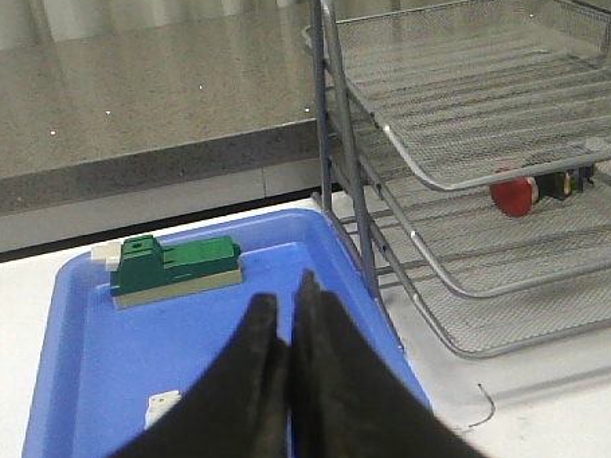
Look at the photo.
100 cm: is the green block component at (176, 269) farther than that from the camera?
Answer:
no
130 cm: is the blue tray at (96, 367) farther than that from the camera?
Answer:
no
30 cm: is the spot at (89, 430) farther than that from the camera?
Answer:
yes
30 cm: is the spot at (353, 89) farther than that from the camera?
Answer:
yes
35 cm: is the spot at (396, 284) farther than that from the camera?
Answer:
yes
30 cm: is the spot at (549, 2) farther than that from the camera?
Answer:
yes
